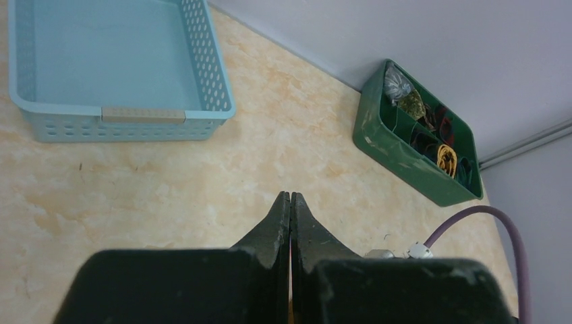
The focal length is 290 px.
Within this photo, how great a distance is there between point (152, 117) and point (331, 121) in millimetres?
367

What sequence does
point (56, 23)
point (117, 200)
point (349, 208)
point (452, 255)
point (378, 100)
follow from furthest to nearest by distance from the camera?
1. point (452, 255)
2. point (378, 100)
3. point (349, 208)
4. point (56, 23)
5. point (117, 200)

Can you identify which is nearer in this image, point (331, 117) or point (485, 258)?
point (331, 117)

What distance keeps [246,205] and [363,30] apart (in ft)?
1.442

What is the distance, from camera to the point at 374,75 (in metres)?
0.666

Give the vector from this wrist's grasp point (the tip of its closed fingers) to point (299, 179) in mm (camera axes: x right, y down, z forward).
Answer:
(14, 9, 329)

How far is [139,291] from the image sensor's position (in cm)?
3.0

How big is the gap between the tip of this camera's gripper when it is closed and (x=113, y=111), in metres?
0.227

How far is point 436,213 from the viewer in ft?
2.103

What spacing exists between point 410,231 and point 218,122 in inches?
16.56

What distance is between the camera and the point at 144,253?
3.3 cm

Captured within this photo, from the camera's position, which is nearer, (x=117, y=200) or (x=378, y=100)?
(x=117, y=200)

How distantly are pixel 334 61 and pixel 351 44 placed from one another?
0.183 ft

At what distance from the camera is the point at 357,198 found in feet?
1.742

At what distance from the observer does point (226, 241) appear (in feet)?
1.211

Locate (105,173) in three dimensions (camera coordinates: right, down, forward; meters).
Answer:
(-0.212, 0.013, 0.331)

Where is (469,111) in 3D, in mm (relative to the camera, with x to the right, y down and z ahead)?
(470, -132, 758)

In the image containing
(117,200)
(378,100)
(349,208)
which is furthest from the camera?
(378,100)

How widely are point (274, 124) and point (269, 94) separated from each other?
0.065 m

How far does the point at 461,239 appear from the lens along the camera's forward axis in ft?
2.123

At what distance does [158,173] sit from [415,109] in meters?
0.519

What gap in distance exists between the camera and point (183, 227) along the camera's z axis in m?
0.350

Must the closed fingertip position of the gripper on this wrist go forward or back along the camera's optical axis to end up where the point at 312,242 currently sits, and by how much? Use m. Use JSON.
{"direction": "back", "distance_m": 0.064}

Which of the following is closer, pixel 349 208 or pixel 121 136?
pixel 121 136

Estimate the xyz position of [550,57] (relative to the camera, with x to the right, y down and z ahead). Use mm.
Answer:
(545, -220, 604)

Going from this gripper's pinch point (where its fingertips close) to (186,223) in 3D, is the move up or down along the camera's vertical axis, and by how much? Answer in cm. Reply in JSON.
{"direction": "down", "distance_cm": 5.5}

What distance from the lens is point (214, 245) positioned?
1.182ft
